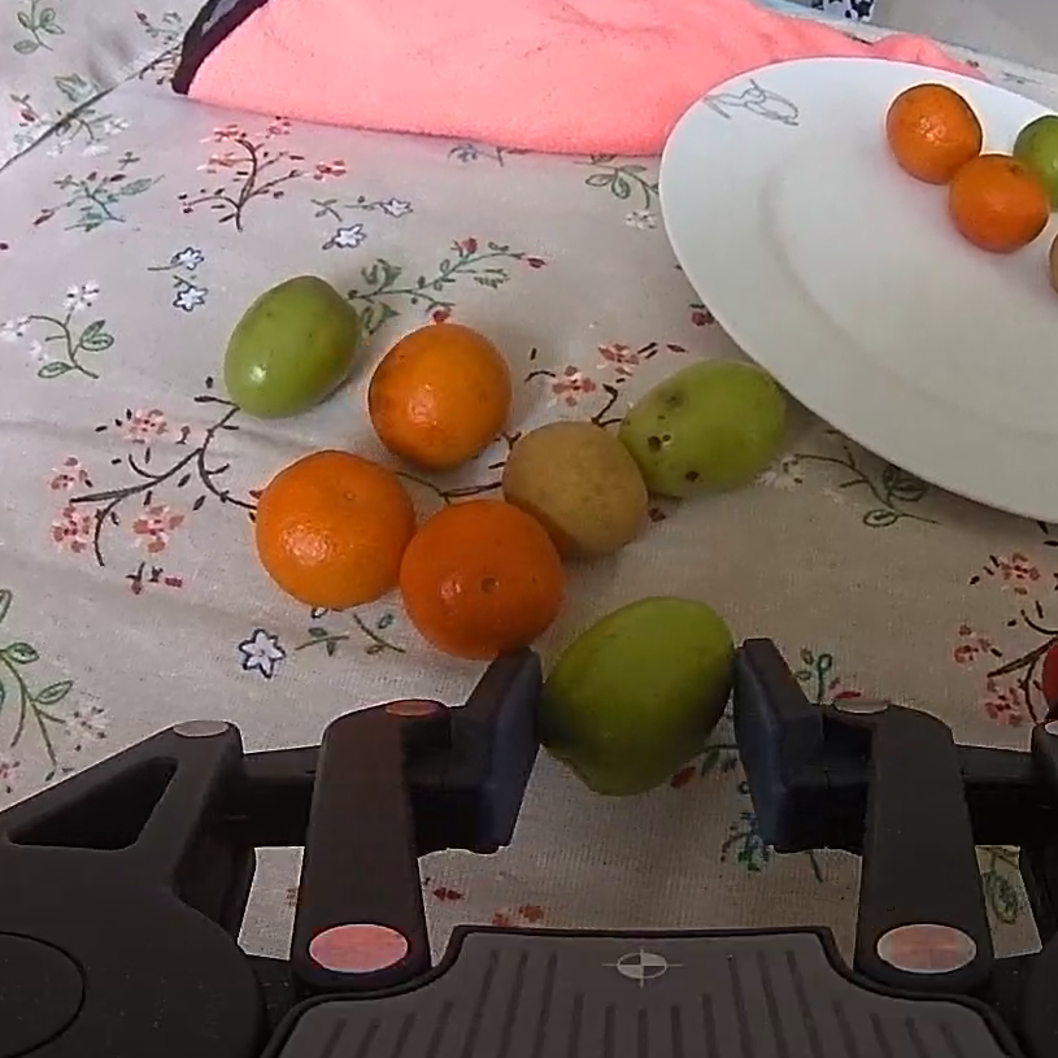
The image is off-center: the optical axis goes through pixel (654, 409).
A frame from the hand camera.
how far is the green jujube from the camera along each axis (x right, y down, z forward)? give three numbers in cm.
1.1, -0.1, 19.9
Could you estimate the x, y, z coordinates of the brown longan relative to the camera? I'd like them in cm, and the axes are x right, y down, z forward.
-1.4, 1.1, 18.9
